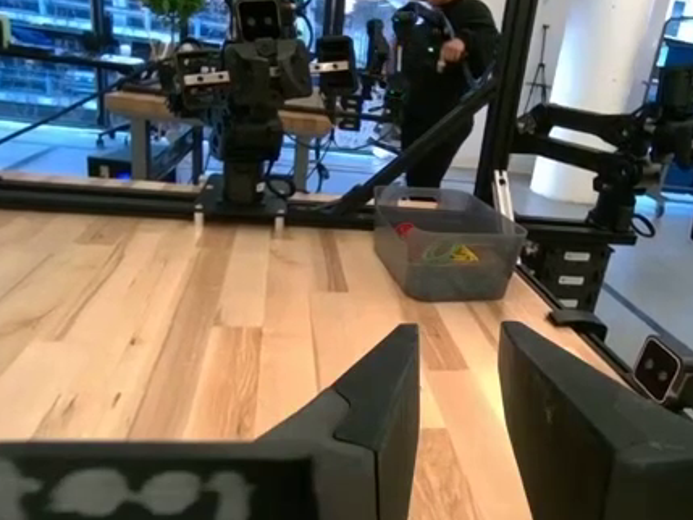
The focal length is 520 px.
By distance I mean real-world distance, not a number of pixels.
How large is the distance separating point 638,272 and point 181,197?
311.2 centimetres

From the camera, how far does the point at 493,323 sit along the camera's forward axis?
53.4cm

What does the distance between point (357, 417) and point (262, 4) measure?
591 millimetres

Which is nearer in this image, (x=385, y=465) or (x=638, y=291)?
(x=385, y=465)

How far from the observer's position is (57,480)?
0.125 feet

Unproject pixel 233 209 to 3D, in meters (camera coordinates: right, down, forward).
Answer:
(-0.153, -0.070, 0.751)

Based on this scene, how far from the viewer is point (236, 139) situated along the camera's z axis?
704 millimetres

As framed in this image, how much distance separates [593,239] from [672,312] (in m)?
2.22

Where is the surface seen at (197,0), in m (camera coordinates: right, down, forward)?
(-0.534, -0.945, 1.976)

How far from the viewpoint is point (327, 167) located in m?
3.67

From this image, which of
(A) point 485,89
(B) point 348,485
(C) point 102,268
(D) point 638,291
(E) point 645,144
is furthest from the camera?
(D) point 638,291

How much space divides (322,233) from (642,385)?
464 millimetres

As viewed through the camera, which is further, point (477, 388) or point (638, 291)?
point (638, 291)

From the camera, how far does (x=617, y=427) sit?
0.197ft

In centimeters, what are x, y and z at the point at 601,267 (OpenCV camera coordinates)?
(43.4, 1.3, 84.2)

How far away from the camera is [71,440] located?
34.6 centimetres

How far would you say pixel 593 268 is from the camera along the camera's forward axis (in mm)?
843

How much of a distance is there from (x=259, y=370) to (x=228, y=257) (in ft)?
0.79

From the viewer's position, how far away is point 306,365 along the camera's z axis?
0.44 meters

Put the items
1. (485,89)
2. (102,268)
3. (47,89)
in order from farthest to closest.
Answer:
(47,89) > (485,89) > (102,268)

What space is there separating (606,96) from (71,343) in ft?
12.85

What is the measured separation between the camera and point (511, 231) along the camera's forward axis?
1.990 ft

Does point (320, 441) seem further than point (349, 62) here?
No
